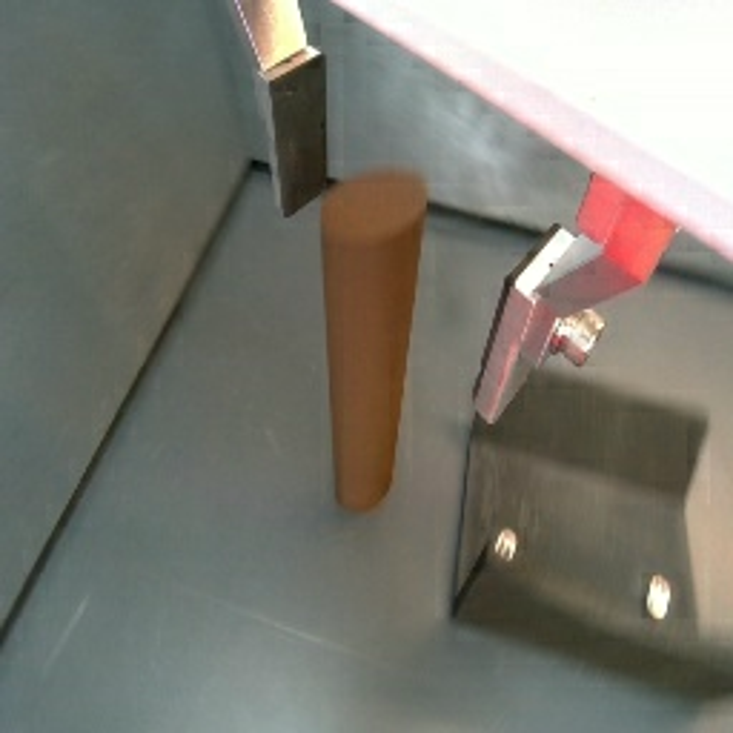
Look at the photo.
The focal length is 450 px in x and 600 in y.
Question: Which is at a greater distance from the camera, point (677, 608) or point (350, 110)?
Answer: Point (350, 110)

Question: Which is at a greater distance from the camera, point (124, 479) or point (322, 339)?
Answer: Point (322, 339)

Question: Would you say point (602, 439) lies more than 41 cm from where the camera is?
Answer: No

Question: In this picture, how far from the camera is point (654, 576) (centimetres)?
Answer: 22.9 cm

Question: Does point (290, 448) fall at a range of less than 15 cm from the camera?
Answer: No

Question: How far are point (322, 339) and point (290, 448) from each other (centimetres)?
Answer: 6.4 cm

